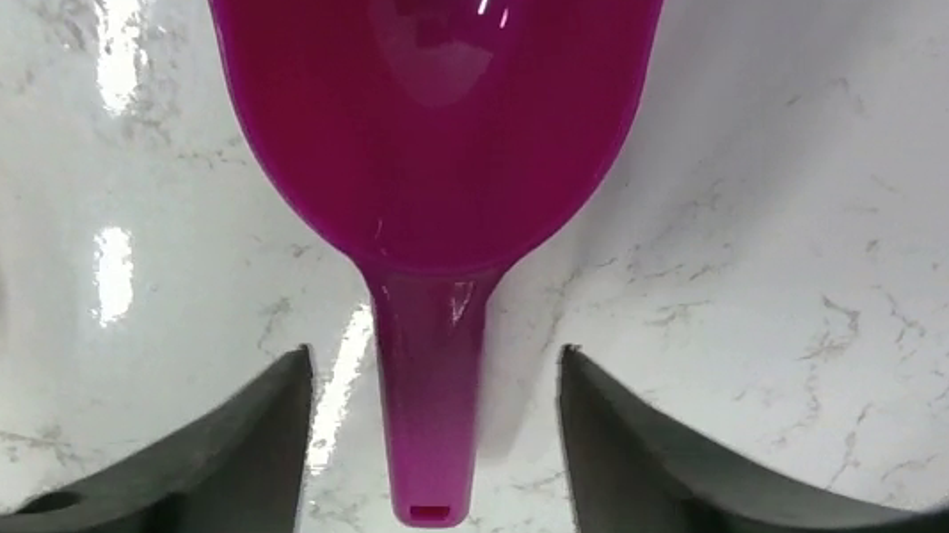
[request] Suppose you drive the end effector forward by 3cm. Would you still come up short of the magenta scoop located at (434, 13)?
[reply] no
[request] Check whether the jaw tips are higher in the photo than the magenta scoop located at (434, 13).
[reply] no
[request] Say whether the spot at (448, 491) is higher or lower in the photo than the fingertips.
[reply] lower
